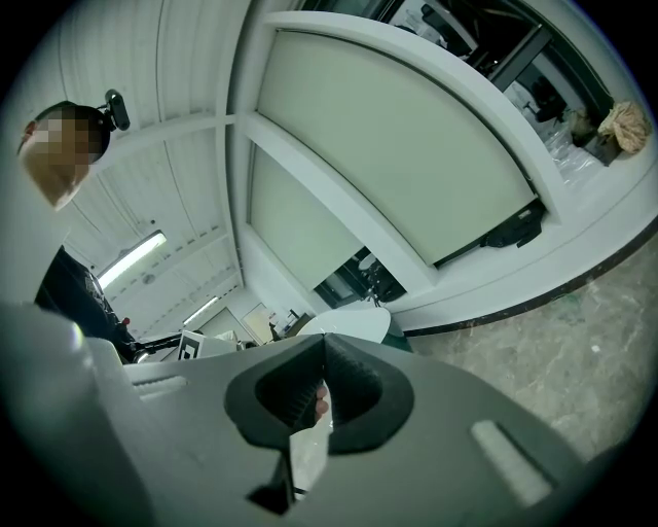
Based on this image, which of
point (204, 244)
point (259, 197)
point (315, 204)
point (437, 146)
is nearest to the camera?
point (437, 146)

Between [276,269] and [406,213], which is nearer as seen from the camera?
[406,213]

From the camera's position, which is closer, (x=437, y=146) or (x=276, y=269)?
(x=437, y=146)

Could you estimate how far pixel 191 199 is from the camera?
149.4cm

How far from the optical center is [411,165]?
26.40 inches

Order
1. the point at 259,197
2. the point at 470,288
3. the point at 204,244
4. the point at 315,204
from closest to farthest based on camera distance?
the point at 470,288 → the point at 315,204 → the point at 259,197 → the point at 204,244

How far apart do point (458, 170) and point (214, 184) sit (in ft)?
7.852

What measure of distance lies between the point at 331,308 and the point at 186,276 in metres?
2.818

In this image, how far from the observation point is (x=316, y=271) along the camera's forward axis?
1.838 meters

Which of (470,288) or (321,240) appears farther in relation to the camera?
(321,240)

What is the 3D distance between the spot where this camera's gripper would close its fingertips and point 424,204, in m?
0.890

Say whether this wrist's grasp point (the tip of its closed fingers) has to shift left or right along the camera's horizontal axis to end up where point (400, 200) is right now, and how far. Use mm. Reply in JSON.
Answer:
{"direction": "right", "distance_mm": 418}

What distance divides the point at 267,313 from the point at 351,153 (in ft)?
16.274

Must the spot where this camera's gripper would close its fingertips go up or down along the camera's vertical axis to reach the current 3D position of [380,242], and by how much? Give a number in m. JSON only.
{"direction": "up", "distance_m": 0.149}

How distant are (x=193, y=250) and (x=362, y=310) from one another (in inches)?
101.98

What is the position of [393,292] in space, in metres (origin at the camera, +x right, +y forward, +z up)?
(0.487, 1.100, -0.261)

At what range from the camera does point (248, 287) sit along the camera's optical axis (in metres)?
4.857

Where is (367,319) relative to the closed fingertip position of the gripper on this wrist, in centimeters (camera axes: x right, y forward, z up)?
(29.4, 96.8, -39.8)

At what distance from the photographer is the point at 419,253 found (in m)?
0.900

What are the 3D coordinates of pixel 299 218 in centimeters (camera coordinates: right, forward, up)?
(-29.0, 152.6, 39.8)

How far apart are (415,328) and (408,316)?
14.9 cm

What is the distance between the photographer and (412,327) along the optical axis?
110.9 centimetres

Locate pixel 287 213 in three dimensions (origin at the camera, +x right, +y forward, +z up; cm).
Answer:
(-44.1, 160.2, 47.8)

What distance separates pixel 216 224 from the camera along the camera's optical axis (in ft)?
7.198

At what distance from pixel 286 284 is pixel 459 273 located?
2116 millimetres

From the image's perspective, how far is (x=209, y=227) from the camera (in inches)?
83.18

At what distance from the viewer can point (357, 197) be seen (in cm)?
90.7
